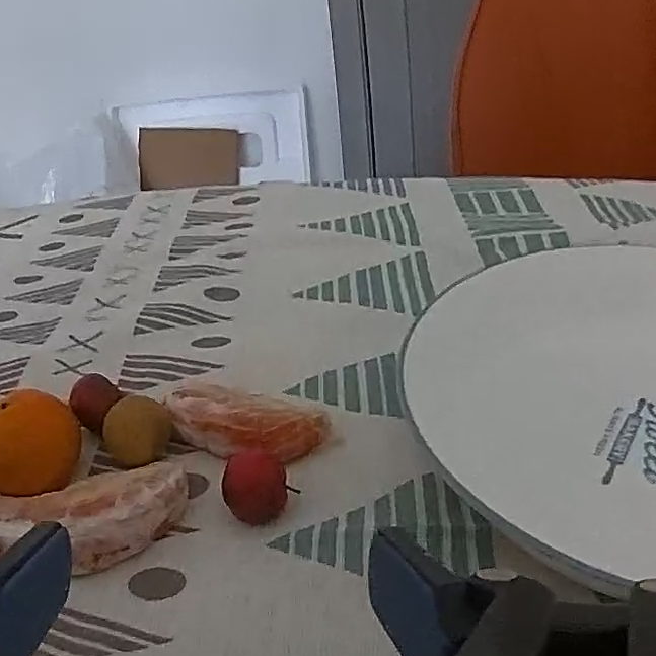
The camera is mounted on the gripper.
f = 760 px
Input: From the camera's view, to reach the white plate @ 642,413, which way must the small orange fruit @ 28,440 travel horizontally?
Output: Right.
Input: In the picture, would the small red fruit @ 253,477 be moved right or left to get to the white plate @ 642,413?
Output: Right.
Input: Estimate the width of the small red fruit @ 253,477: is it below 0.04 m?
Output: Yes.
